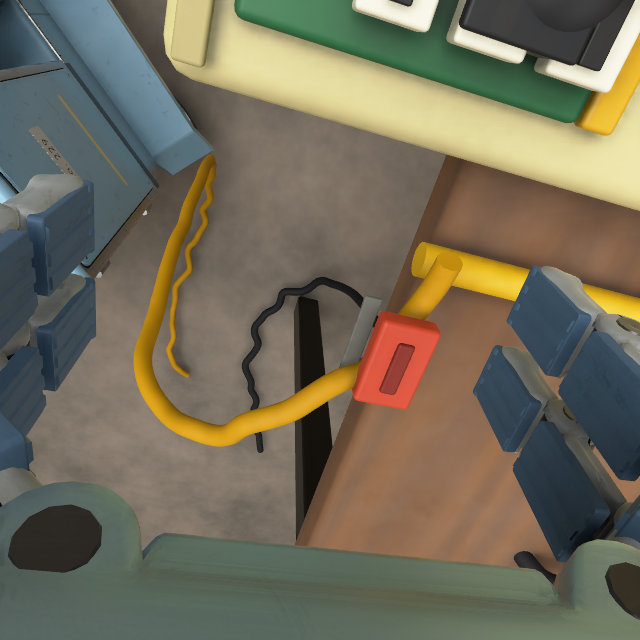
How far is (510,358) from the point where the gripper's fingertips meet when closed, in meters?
0.063

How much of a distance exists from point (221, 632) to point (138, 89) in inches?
36.82

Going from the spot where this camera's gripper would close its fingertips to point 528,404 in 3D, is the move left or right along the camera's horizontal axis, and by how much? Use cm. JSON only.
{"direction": "right", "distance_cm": 5.9}

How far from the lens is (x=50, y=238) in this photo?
10.8cm

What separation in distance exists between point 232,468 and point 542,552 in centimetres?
111.8

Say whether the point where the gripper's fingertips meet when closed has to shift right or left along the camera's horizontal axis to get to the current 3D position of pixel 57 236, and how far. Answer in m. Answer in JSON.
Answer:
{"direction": "left", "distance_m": 0.055}

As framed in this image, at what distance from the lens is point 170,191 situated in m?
1.071

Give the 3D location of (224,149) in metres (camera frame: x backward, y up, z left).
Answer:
(-1.034, 0.347, 0.194)

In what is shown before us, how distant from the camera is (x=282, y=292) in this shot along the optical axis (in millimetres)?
1183

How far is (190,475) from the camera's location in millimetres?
1482

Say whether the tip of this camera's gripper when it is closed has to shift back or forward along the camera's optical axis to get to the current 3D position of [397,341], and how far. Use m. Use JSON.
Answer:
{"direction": "forward", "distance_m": 0.122}

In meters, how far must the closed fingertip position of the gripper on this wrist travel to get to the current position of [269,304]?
1.074

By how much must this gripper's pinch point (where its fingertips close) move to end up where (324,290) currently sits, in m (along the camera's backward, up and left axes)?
(-1.056, 0.064, -0.014)

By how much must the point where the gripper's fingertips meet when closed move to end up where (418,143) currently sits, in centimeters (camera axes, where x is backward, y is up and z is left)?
(-10.0, 8.0, -5.1)

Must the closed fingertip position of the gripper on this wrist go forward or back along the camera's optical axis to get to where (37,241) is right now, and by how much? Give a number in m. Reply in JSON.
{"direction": "back", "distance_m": 0.042}

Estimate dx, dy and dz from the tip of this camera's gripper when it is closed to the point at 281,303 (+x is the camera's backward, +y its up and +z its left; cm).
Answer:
(-104.8, 3.3, 8.7)

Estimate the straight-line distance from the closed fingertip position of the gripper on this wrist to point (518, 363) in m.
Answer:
0.065

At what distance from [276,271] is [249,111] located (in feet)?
1.139

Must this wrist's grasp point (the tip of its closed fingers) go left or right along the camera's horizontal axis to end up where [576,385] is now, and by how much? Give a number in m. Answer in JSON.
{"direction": "right", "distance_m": 0.063}

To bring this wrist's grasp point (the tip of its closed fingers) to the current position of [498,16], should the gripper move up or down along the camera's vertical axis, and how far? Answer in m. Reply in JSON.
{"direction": "up", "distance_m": 0.107}
